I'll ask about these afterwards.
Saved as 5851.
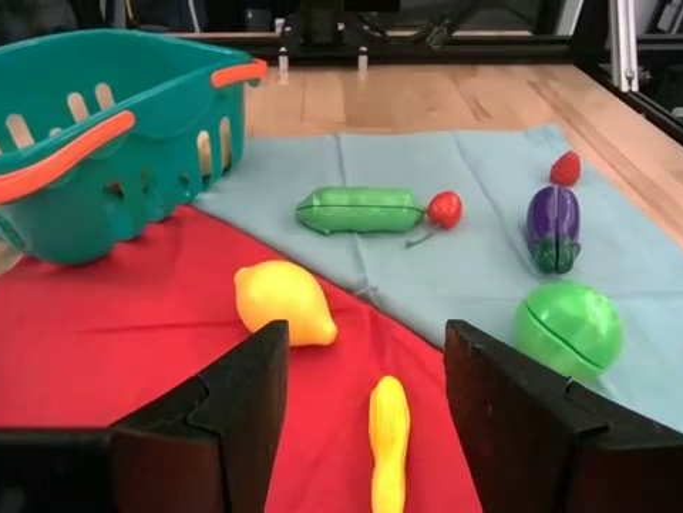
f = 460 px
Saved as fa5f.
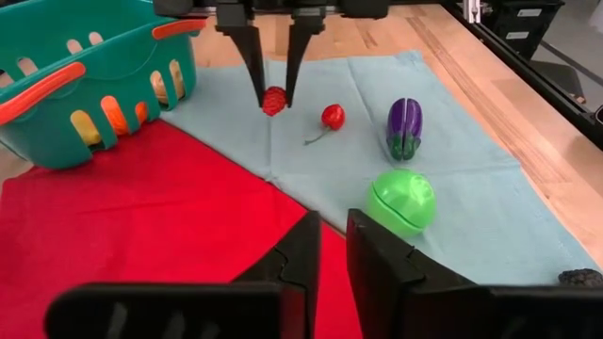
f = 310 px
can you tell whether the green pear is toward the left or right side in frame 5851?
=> right
